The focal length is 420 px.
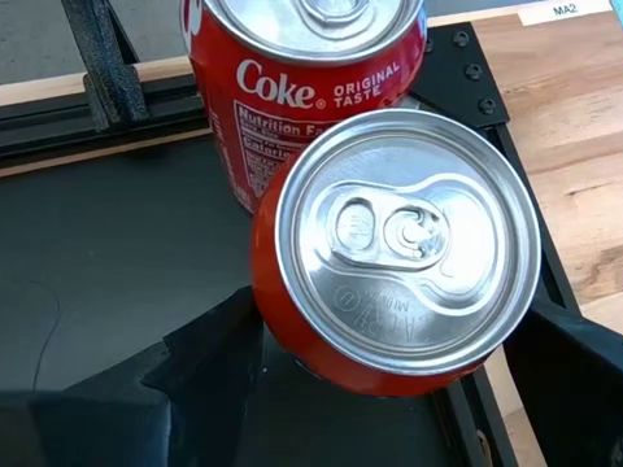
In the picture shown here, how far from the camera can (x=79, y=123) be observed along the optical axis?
20.2 centimetres

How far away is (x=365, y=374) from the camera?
0.078 meters

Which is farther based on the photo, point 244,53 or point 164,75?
point 164,75

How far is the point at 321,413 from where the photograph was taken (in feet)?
0.628

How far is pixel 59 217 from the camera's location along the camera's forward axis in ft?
0.675

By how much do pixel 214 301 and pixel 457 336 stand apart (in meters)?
0.145

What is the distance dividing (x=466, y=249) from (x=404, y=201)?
1.6 centimetres

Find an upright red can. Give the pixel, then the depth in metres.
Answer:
[399, 247], 0.080 metres

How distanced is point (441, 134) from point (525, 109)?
0.594ft

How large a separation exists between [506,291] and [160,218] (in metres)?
0.172

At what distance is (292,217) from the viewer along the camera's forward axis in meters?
0.082

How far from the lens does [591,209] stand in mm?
221

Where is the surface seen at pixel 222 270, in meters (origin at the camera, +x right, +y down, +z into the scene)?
(-0.043, 0.018, 0.206)

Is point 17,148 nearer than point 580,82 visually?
Yes

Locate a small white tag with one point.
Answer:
(571, 9)

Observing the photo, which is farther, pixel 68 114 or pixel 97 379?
pixel 68 114

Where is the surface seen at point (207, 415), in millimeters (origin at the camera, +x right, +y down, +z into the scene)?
(-18, 32, 75)

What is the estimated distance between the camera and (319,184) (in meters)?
0.084

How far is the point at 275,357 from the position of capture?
0.195 metres
